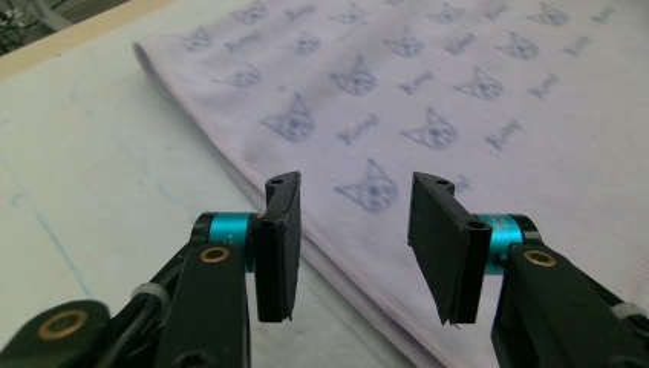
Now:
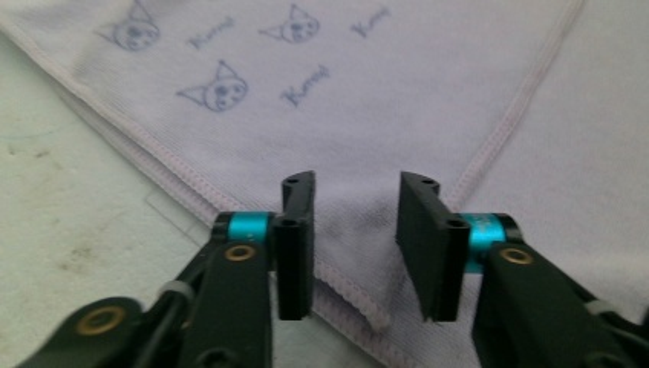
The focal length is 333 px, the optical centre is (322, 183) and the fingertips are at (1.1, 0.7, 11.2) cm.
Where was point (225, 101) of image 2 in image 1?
[377, 201]
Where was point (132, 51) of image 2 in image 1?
[293, 141]
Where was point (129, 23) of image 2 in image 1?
[290, 116]
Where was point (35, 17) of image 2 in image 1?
[214, 102]
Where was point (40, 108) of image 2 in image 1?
[212, 182]
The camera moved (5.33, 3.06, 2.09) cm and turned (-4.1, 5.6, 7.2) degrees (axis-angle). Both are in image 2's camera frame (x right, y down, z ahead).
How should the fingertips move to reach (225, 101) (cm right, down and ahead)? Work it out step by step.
Match in image 1: (377, 201)
Lens distortion: small
With the camera's turn undone = (377, 201) rotated by (4.1, -5.6, -7.2) degrees = (344, 172)
Parallax in x = 344 - 225 = 119 px
Pixels from centre = 344 - 322 = 22 px
Depth = (focal length × move right - pixels from centre × move ahead) / parallax = (333 × 5.33 - 22 × 2.09) / 119 = (1774.89 - 45.98) / 119 = 1728.91 / 119 = 14.5 cm
Right of the camera = (x - centre x) × depth / focal length = (225 - 322) × 14.5 / 333 = -4.2 cm
Down from the camera = (y - centre y) × depth / focal length = (101 - 183) × 14.5 / 333 = -3.6 cm
From the fingertips = (right, down, depth) - fingertips = (-4.2, -3.6, 14.5) - (1.1, 0.7, 11.2) = (-5.3, -4.3, 3.3) cm
Between the fingers? no
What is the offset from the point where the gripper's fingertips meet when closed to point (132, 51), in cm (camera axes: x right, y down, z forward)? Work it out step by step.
Match in image 1: (293, 141)
Lens distortion: small
With the camera's turn undone = (293, 141) rotated by (4.1, -5.6, -7.2) degrees = (253, 122)
Parallax in x = 253 - 132 = 121 px
Pixels from centre = 253 - 322 = -69 px
Depth = (focal length × move right - pixels from centre × move ahead) / parallax = (333 × 5.33 - (-69) × 2.09) / 121 = (1774.89 - (-144.21)) / 121 = 1919.1 / 121 = 15.9 cm
Right of the camera ≈ -9.3 cm
Down from the camera ≈ -6.3 cm
From the fingertips = (right, down, depth) - fingertips = (-9.3, -6.3, 15.9) - (1.1, 0.7, 11.2) = (-10.4, -7.0, 4.7) cm
Between the fingers? no
